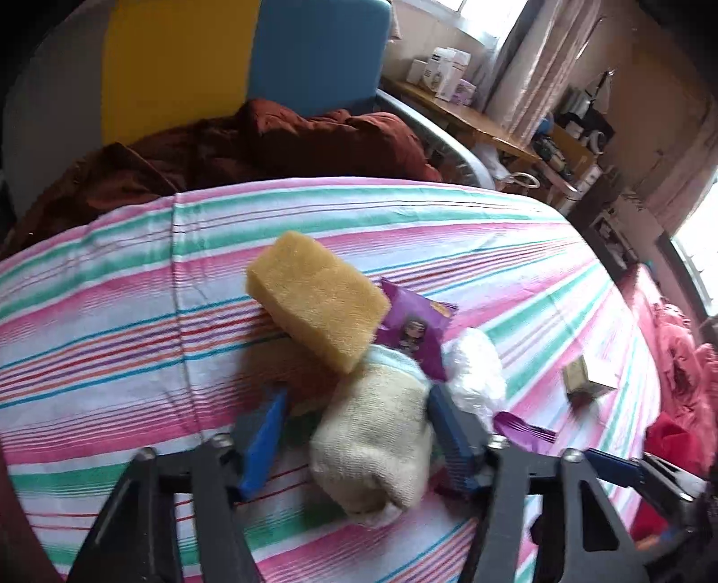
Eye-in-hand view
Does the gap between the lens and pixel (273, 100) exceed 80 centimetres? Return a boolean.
False
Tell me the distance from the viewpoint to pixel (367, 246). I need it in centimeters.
21.8 centimetres
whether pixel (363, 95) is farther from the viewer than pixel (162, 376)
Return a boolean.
True
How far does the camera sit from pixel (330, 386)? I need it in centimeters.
14.7 centimetres
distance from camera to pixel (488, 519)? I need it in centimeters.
4.3 centimetres
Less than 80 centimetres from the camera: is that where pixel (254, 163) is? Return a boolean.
True
